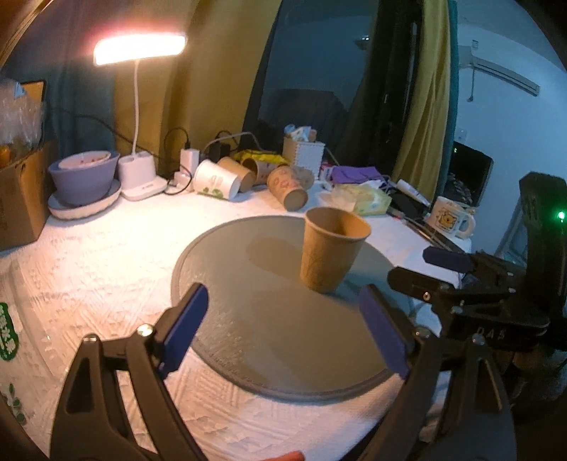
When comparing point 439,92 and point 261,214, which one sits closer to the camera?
point 261,214

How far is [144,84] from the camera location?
0.980 ft

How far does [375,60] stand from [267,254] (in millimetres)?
1320

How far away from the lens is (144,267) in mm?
223

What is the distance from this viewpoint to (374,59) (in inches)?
35.59

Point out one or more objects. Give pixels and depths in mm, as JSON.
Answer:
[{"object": "round grey mat", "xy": [226, 319], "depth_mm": 191}, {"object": "brown paper cup", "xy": [331, 250], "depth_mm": 206}]

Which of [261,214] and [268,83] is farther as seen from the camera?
[268,83]

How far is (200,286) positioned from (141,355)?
0.054 m

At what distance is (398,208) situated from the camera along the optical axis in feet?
1.713

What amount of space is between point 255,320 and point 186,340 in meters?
0.120

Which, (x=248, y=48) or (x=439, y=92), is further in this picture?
(x=439, y=92)

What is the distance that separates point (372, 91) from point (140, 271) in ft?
4.430

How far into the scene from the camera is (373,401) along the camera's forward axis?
130mm

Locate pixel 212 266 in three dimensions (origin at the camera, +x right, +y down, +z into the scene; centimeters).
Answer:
(-8.4, 4.5, 25.3)

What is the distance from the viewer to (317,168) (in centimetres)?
63.3

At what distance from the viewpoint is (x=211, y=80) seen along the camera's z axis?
1.310 ft

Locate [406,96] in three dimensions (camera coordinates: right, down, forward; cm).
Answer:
(68.4, -73.0, 88.0)

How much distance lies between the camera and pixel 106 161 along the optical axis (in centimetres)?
27.4
